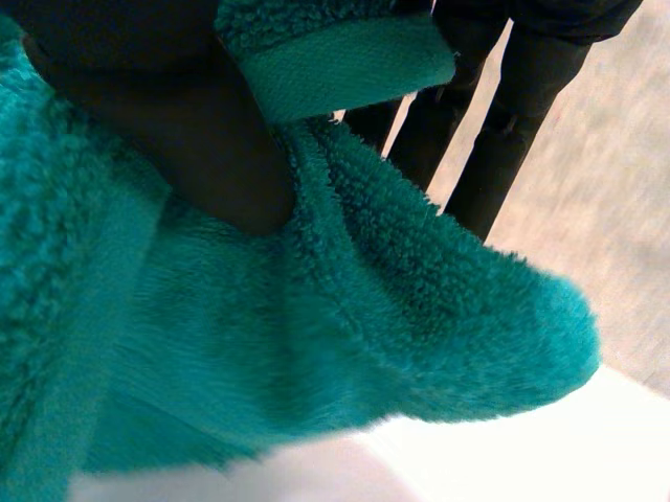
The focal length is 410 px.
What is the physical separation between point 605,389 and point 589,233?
192mm

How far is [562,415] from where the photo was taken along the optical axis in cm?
37.6

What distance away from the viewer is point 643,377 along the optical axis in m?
0.51

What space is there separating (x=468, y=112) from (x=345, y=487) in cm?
53.3

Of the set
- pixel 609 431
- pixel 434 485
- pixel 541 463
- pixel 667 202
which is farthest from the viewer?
pixel 667 202

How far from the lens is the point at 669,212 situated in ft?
1.59

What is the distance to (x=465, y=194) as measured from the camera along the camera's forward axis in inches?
5.30

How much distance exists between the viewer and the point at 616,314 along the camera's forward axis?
1.711 feet

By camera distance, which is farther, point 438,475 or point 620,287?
point 620,287

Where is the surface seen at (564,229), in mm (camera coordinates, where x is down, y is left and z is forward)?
(-24, -310, 544)

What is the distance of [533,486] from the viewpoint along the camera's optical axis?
0.27 meters

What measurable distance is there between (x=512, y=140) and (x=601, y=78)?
0.50m

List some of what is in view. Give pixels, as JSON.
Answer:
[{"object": "cloth", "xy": [315, 335]}]

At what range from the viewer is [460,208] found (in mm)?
135

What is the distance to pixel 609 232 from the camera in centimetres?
51.7

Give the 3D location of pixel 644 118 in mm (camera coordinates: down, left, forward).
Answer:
(-155, -375, 489)

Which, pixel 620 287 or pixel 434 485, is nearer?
pixel 434 485

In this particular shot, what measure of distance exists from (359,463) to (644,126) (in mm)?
516
